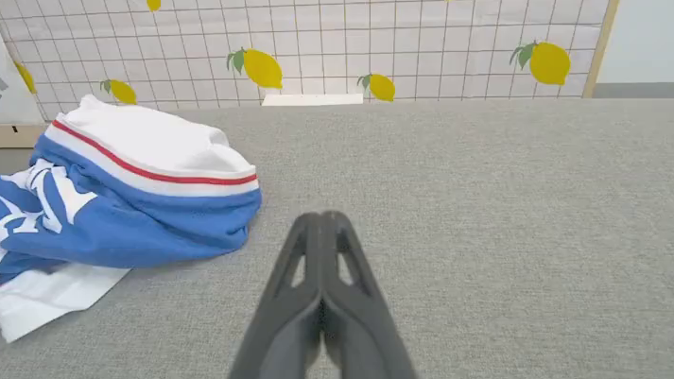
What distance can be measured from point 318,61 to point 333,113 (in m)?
0.528

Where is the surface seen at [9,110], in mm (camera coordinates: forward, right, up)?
(1067, -809, 198)

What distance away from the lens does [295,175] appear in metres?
0.369

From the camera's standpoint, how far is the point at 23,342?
25.9cm

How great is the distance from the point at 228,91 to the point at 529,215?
82.5 centimetres

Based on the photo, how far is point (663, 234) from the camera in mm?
301

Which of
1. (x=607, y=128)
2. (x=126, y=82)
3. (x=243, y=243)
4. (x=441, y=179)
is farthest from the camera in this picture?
(x=126, y=82)

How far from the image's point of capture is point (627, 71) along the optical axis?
1115 mm

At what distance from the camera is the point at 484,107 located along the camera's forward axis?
0.471 metres

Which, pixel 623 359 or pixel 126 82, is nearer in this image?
pixel 623 359

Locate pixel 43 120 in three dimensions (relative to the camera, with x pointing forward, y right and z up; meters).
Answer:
(1.073, -0.725, 0.172)

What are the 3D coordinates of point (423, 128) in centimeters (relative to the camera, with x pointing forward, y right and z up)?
(43.4, 8.0, 5.8)

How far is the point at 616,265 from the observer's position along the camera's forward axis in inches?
11.09

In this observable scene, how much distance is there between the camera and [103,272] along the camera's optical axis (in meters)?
0.285

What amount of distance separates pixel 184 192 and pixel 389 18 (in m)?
0.730

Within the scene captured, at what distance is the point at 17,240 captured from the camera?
0.248 metres

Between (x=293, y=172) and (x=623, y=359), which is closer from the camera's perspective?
(x=623, y=359)

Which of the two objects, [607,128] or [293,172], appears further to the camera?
[607,128]

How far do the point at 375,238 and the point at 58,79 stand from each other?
1013mm

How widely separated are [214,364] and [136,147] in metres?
0.146

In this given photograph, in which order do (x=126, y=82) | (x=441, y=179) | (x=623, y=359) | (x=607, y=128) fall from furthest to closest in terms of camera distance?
(x=126, y=82) → (x=607, y=128) → (x=441, y=179) → (x=623, y=359)

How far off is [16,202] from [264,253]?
0.532ft

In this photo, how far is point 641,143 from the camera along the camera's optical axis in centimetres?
39.3
